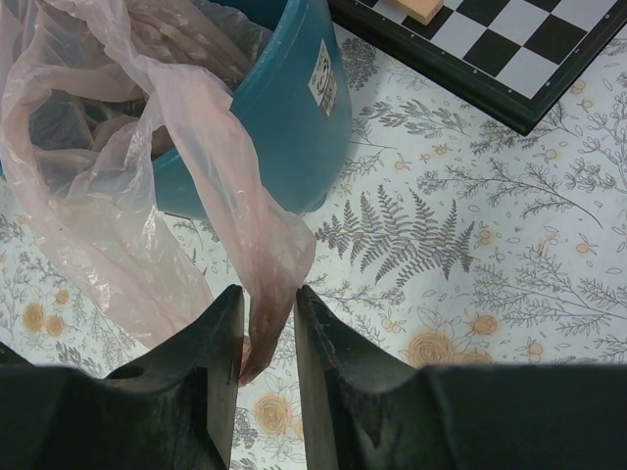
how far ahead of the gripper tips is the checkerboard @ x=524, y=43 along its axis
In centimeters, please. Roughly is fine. 29 cm
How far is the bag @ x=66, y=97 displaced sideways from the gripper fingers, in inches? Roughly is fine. Left by 5 in
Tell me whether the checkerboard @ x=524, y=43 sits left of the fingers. No
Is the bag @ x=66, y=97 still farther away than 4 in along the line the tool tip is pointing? Yes
